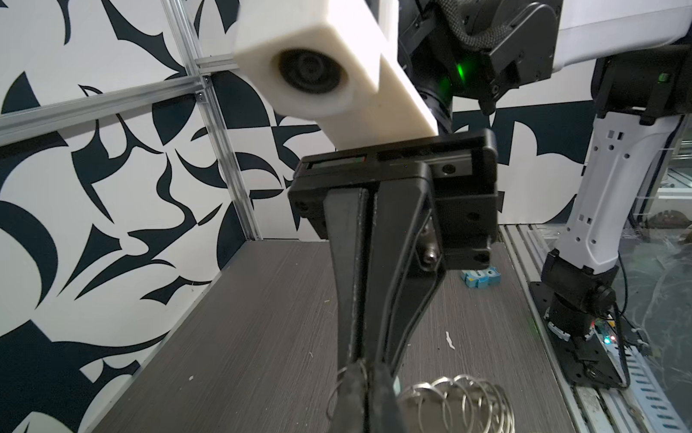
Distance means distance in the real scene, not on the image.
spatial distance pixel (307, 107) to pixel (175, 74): 75.0 centimeters
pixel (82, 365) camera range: 50.2 centimeters
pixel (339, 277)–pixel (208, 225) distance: 75.6 centimeters
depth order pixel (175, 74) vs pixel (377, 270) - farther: Pixel (175, 74)
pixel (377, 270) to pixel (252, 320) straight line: 57.7 centimeters
